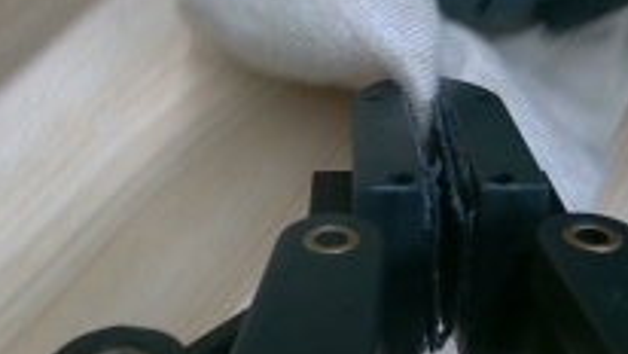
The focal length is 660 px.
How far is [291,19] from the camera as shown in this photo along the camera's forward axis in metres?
0.097

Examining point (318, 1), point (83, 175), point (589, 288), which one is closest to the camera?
point (589, 288)

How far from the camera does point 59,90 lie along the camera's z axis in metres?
0.126

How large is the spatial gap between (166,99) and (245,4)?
0.123ft

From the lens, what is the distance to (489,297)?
7.8 cm

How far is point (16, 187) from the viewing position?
4.79 inches

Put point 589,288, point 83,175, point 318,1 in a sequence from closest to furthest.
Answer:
point 589,288
point 318,1
point 83,175

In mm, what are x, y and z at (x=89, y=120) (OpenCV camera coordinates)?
(-41, -11, 126)

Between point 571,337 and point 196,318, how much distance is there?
0.267 feet

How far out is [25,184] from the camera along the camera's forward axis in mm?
122

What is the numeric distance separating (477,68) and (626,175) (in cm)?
7.2

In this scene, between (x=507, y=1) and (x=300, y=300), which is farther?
(x=507, y=1)

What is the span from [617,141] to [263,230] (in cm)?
9.2

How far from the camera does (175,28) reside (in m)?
0.133

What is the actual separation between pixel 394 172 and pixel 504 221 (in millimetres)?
14

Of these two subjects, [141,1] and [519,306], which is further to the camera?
[141,1]

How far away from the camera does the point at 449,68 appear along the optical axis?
0.351 feet

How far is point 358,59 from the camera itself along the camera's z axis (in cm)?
9.8

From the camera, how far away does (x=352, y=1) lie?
0.309ft

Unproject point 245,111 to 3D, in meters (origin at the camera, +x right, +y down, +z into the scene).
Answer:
(-0.014, -0.013, 0.135)

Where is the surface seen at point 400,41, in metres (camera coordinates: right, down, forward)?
(0.013, -0.020, 0.096)

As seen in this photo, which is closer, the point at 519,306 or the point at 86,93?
the point at 519,306
